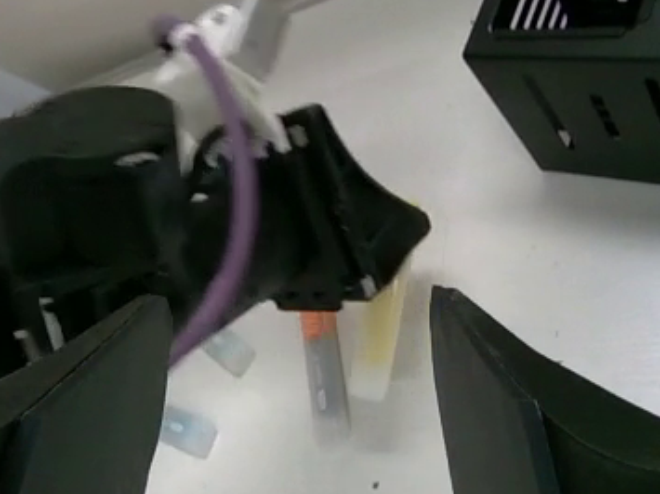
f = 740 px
camera to the orange-white marker located at (318,363) distance pls
Give it in cm. A rough figure will do. Number only.
Answer: 50
Tell me the gap between the fingertips and the grey-purple roll located at (242,197). Give it in cm. A rough figure will do. Number only.
Answer: 16
